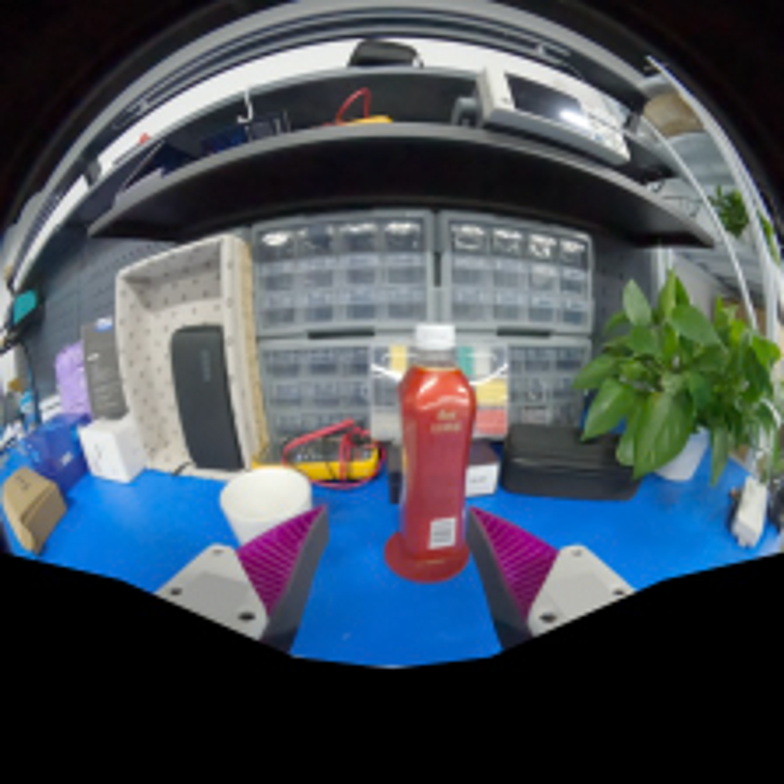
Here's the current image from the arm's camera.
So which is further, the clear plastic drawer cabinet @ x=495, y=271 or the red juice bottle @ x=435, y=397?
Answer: the clear plastic drawer cabinet
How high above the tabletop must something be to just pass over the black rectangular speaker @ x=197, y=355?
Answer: 22.4cm
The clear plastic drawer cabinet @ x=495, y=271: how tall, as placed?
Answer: 36.9cm
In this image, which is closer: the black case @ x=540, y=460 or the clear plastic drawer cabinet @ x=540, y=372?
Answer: the black case
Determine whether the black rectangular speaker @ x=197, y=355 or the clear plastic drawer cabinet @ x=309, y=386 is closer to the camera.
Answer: the black rectangular speaker
